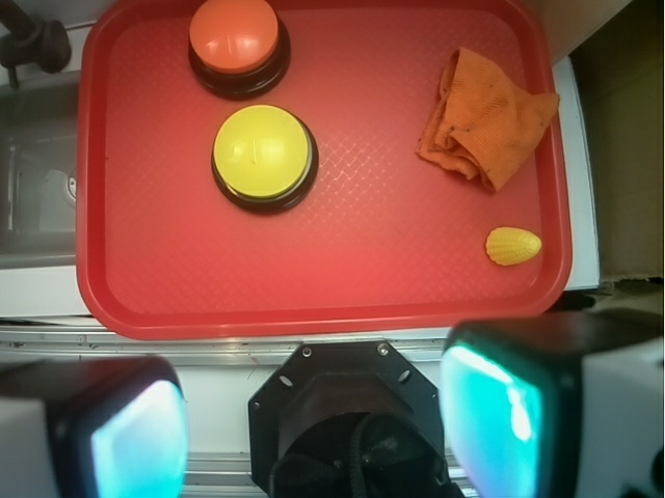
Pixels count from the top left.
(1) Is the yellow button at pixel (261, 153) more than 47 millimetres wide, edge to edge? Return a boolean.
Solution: true
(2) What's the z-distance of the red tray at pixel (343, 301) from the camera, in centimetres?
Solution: Roughly 28.7 centimetres.
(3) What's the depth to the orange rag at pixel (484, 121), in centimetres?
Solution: Its depth is about 26.2 centimetres.
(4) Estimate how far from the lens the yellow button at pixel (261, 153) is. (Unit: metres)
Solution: It's 0.253 metres away.
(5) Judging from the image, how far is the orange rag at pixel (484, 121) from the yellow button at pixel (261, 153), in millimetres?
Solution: approx 175 millimetres
